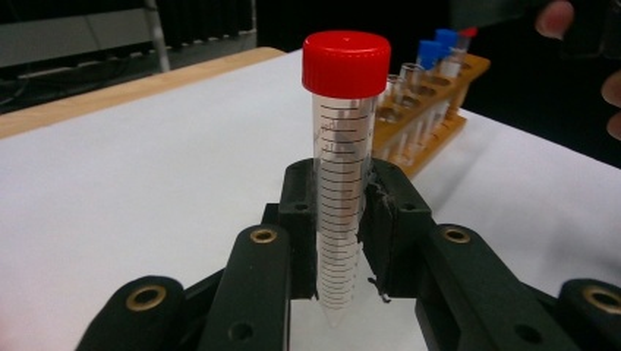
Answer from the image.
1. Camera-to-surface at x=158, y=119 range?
35.8 centimeters.
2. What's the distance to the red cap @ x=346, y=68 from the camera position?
6.2 centimeters.
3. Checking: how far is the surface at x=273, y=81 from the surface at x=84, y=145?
24.8 centimeters.
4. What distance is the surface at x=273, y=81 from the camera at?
45.8 centimeters.
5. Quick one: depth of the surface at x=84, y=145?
31.1 centimeters.
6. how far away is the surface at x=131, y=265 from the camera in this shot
21.6 centimeters.
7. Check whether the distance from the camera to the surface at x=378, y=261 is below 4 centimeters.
No.
